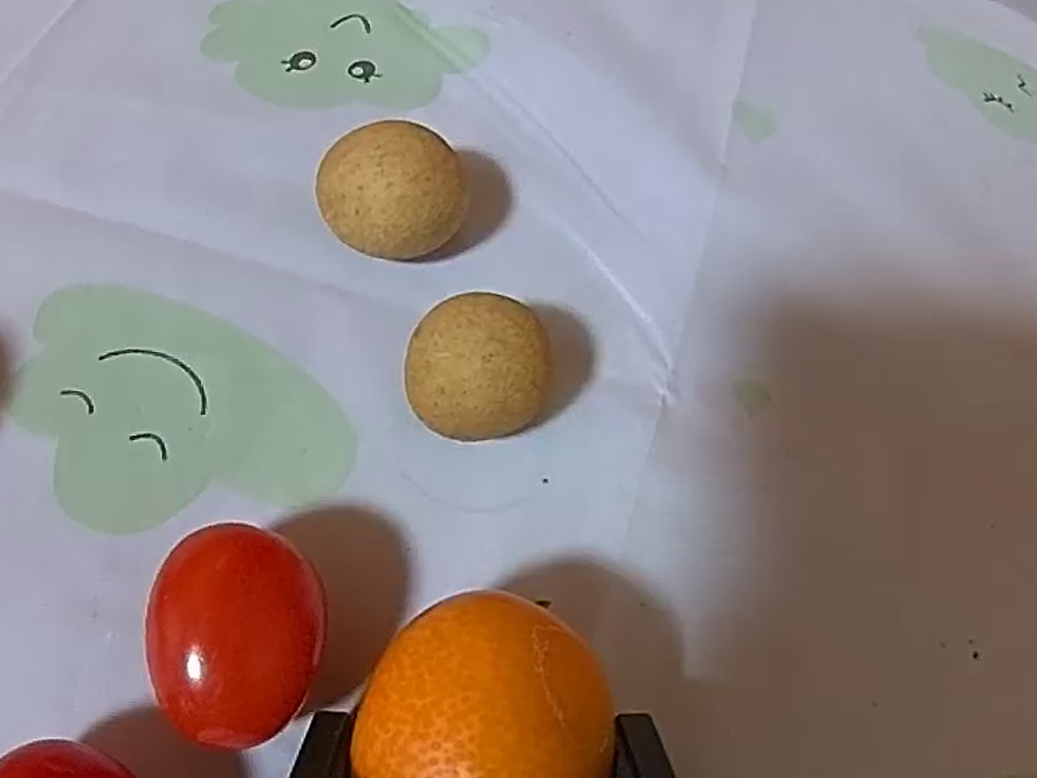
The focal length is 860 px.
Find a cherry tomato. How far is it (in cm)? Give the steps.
Position in the image: (235, 634)
Opposite edges: (235, 523), (235, 750)
Size in the image = 750 - 523 = 227 px
True size ~ 3.1 cm
Depth = focal length * true size / size in the image = 860 * 3.1 / 227 = 11.7 cm
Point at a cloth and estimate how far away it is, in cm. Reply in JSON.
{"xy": [917, 317], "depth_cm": 16.0}
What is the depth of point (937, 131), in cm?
18.2
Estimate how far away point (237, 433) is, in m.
0.142
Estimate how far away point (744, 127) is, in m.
0.174
